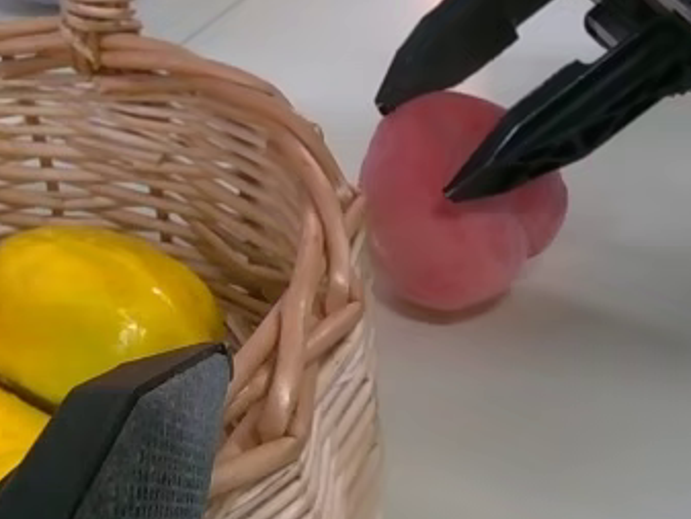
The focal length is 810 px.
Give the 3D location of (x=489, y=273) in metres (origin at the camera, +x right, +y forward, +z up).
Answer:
(0.046, 0.258, -0.005)

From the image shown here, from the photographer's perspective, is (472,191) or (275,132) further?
(472,191)

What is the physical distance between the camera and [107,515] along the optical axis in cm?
7.0

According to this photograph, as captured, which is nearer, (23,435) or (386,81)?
(23,435)

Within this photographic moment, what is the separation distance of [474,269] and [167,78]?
0.347 ft

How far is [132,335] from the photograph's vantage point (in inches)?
8.61

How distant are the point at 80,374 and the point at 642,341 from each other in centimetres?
17.5

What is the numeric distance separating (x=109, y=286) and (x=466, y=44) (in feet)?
0.450

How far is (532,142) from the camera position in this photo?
226 millimetres

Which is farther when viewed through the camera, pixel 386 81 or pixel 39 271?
pixel 386 81

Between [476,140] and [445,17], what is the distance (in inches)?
1.83

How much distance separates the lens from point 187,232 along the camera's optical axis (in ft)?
0.850

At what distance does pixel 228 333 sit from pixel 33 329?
0.206 ft

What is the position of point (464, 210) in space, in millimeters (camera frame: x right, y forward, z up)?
(36, 247, 15)

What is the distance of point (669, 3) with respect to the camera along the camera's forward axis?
215 mm

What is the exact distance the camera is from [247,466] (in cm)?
12.3

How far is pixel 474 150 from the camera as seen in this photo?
0.789 ft

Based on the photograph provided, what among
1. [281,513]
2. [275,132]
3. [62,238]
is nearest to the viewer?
[281,513]

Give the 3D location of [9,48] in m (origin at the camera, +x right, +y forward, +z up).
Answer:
(-0.091, 0.234, 0.057)

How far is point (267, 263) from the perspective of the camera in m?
0.243

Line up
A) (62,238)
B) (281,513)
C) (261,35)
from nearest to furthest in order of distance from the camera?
(281,513) → (62,238) → (261,35)

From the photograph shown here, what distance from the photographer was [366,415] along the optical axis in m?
0.174
